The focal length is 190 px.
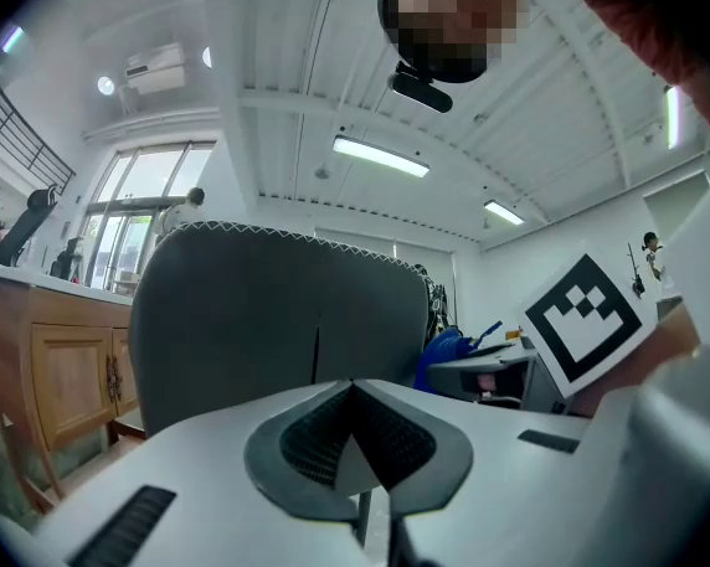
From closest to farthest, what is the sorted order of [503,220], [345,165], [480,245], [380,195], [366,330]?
1. [366,330]
2. [345,165]
3. [380,195]
4. [503,220]
5. [480,245]

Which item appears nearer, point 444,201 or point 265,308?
point 265,308

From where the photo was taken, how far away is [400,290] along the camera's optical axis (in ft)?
0.674

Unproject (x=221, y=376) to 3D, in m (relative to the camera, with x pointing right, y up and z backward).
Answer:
(-0.110, -0.077, -0.126)

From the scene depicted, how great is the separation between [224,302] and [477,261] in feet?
18.200

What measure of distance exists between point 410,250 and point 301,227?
2320mm

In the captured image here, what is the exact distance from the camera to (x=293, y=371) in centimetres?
15.3

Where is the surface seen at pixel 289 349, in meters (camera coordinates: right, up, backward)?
(-0.056, -0.057, -0.151)

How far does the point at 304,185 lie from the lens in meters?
2.749

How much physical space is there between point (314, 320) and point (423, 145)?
2539mm

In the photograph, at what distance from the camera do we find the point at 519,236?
11.639 feet

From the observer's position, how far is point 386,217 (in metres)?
3.726

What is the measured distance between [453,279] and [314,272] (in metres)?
4.797

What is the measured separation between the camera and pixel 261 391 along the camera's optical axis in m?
0.141

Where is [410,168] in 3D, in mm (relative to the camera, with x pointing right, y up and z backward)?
(653, 1357, -1981)

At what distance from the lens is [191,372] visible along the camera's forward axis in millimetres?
114

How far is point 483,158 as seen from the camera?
2.029 metres

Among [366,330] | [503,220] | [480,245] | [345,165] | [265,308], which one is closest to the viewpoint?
[265,308]

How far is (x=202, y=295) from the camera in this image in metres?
0.119

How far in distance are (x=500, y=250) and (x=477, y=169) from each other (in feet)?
9.550

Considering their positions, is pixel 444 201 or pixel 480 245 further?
pixel 480 245

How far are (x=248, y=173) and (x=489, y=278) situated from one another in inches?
215.25

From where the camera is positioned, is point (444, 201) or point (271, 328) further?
point (444, 201)
